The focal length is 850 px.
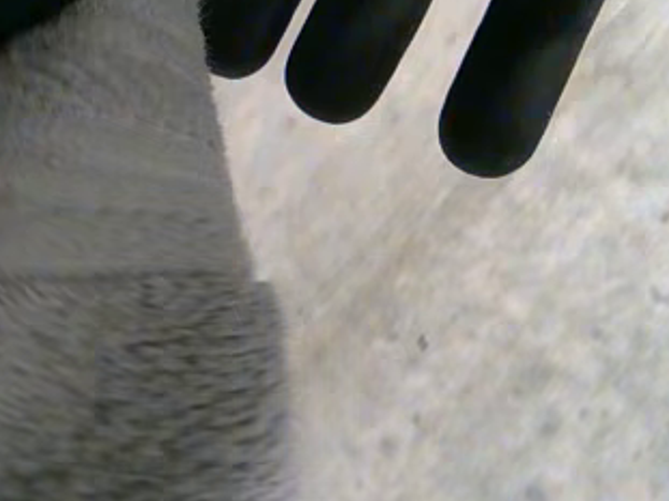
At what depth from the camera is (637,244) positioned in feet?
2.080

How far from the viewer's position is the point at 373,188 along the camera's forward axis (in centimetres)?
69.7

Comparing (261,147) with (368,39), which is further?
(261,147)

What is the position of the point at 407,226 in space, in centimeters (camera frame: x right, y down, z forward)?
(5.6, -2.0, 68.3)

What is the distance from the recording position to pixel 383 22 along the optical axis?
5.26 inches

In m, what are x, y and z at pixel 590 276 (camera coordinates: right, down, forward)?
(0.180, 0.016, 0.639)

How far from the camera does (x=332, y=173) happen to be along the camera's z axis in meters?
0.710

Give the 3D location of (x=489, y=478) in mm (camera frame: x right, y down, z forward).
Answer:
(105, 156, 630)

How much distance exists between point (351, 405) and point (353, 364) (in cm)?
3.0

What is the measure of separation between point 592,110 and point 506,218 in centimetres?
10.4

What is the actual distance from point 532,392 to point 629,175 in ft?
0.564

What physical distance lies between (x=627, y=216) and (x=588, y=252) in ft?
0.124

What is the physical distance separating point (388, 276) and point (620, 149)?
195 millimetres

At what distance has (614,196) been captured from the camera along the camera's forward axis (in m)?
0.645

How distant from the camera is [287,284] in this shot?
698 millimetres

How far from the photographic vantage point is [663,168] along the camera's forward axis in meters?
0.638

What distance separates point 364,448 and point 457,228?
7.02 inches

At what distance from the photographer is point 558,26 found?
123 mm

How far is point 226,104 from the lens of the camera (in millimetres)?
751
